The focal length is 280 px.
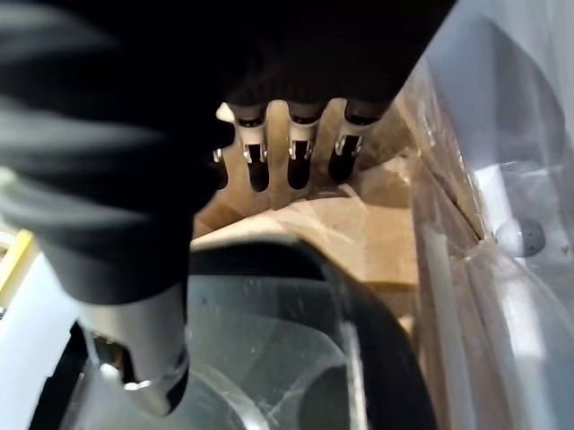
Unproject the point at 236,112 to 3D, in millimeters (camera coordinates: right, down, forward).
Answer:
(-14, -45, 109)

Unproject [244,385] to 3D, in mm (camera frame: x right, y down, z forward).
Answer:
(-13, 70, 127)

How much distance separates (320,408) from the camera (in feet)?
0.34

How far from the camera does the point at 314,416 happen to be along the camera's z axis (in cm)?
10.3

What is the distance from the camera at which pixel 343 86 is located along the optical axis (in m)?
0.08

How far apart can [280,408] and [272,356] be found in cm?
2.0

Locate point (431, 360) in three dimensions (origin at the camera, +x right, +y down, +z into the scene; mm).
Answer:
(52, 44, 94)

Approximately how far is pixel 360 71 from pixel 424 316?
83 millimetres

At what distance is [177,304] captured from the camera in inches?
2.72

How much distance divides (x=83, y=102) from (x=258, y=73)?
3.9 centimetres

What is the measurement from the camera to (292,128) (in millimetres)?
122

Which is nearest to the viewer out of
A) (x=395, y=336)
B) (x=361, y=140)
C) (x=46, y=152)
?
(x=46, y=152)

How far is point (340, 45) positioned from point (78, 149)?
5.7 cm

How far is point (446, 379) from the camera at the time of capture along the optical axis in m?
0.10

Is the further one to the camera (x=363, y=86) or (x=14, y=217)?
(x=363, y=86)

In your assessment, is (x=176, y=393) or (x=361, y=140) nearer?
(x=176, y=393)

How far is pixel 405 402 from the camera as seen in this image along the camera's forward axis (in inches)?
2.53

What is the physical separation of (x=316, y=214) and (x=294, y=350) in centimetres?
6.1

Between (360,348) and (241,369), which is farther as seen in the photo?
(241,369)

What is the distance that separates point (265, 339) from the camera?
127 mm

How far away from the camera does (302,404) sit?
0.11 metres

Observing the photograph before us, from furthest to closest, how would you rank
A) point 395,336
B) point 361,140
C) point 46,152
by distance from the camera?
point 361,140 → point 395,336 → point 46,152
